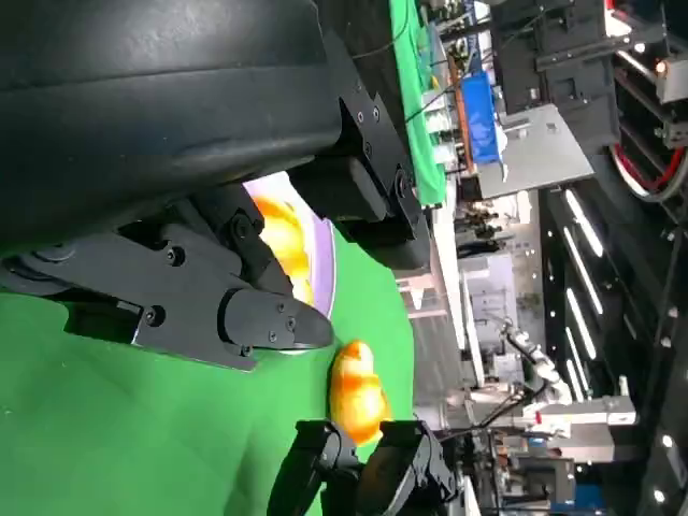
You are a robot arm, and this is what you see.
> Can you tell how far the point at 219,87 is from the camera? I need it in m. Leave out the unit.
0.07
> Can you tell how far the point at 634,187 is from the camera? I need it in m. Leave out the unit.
4.22
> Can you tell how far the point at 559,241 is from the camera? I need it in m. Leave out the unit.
4.72
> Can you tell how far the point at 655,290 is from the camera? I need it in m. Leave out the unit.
3.92
